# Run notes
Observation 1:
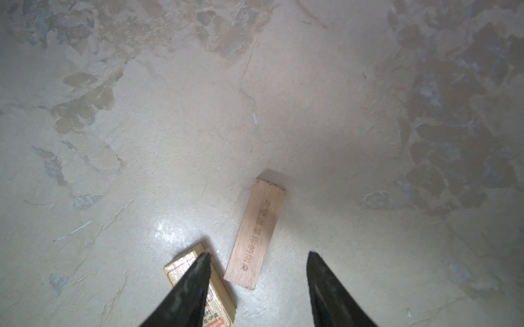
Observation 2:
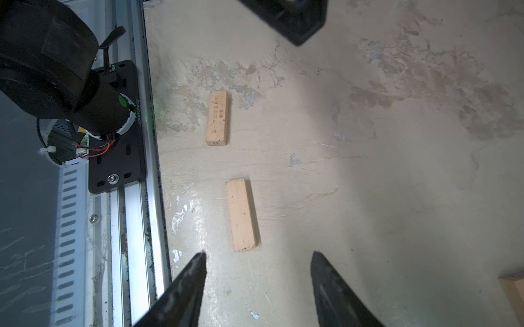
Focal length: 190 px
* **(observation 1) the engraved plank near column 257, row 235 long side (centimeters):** 7.8
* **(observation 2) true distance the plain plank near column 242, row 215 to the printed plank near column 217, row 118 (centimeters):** 12.6
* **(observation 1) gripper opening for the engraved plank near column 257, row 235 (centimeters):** 2.5
